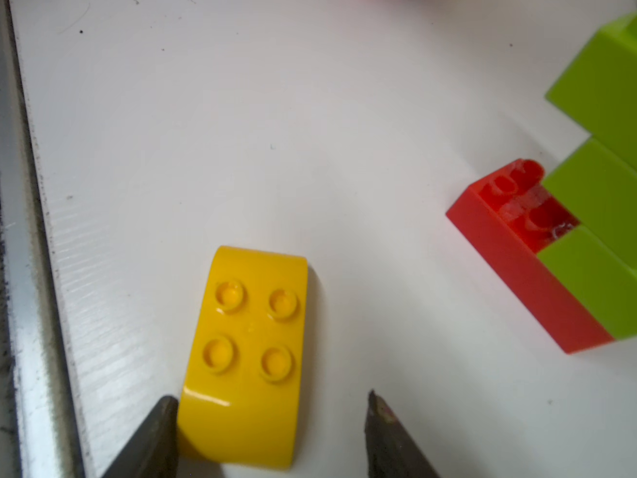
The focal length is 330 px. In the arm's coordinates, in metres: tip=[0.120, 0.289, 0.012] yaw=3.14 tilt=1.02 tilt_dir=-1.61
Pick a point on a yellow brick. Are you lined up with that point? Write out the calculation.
Yellow brick: pixel (246, 351)
Where the gripper would land, going straight down: (275, 419)
Offset right in the picture ≈ -0.009 m
Offset up in the picture ≈ 0.015 m
Picture right, in the arm's axes = (cos(yaw), sin(yaw)) = (cos(3.14), sin(3.14)) = (-1.000, 0.002)
Picture up, in the arm's axes = (-sin(yaw), cos(yaw)) = (-0.002, -1.000)
Move = offset right × picture right + offset up × picture up = -0.009 × (-1.000, 0.002) + 0.015 × (-0.002, -1.000) = (0.009, -0.015) m
Target = tip + move = (0.120, 0.289) + (0.009, -0.015) = (0.129, 0.274) m
Distance to move = √(0.009² + (-0.015)²) = 0.017 m
Lined up (within 0.02 m)? 0.017 < 0.02, so yes
